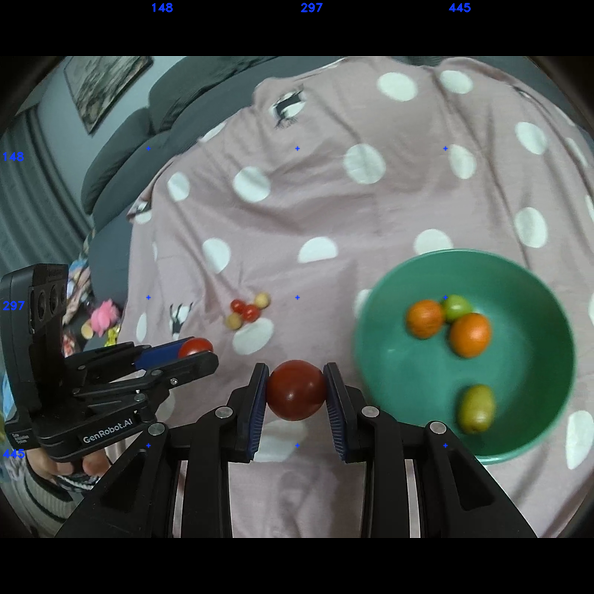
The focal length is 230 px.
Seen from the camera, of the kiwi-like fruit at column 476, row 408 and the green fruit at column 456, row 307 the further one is the green fruit.
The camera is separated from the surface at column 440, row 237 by 0.32 m.
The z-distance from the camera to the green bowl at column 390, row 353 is 0.22 m.
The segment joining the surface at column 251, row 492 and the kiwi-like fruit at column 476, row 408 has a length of 0.21 m.
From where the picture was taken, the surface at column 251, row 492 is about 0.16 m away.
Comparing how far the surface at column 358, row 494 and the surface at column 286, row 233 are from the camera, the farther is the surface at column 286, row 233.
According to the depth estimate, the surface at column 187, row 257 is 0.42 m from the camera.
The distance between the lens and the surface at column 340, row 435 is 0.08 m.
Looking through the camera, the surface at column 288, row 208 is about 0.37 m away.
